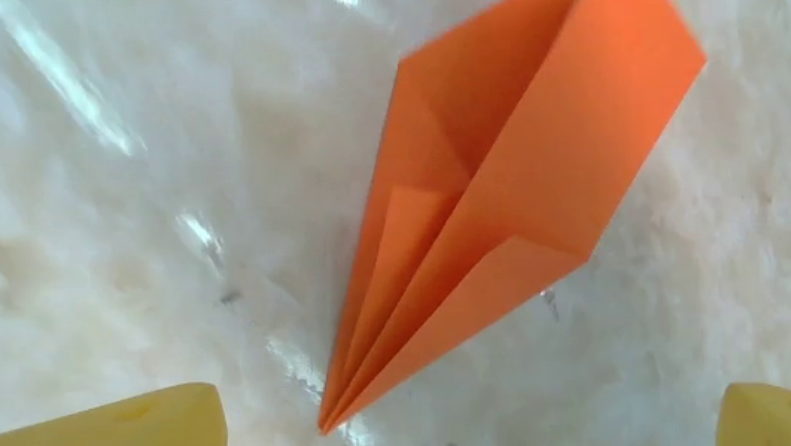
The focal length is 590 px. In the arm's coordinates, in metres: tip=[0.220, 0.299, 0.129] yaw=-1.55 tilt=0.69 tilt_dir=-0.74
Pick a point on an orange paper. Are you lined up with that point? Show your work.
Orange paper: at (526, 117)
Spot straight below the gripper: (299, 307)
Gap right in the picture ≈ 0.062 m
Gap up in the picture ≈ 0.062 m
Picture right, in the arm's axes = (cos(yaw), sin(yaw)) = (cos(-1.55), sin(-1.55)) = (0.021, -1.000)
Picture up, in the arm's axes = (-sin(yaw), cos(yaw)) = (1.000, 0.021)
Move = gap right · picture right + gap up · picture up = 0.062 · (0.021, -1.000) + 0.062 · (1.000, 0.021) = (0.063, -0.061) m
Target = tip + move = (0.220, 0.299) + (0.063, -0.061) = (0.283, 0.238) m
Distance to move = √(0.063² + (-0.061)²) = 0.088 m
Lined up (within 0.02 m)? 0.088 ≥ 0.02, so no
